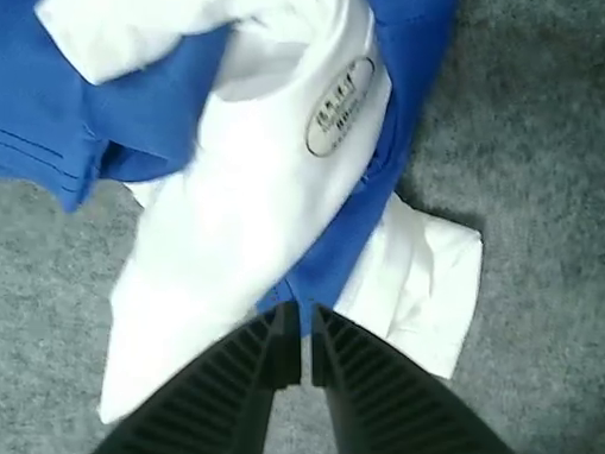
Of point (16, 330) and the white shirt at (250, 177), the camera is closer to the white shirt at (250, 177).
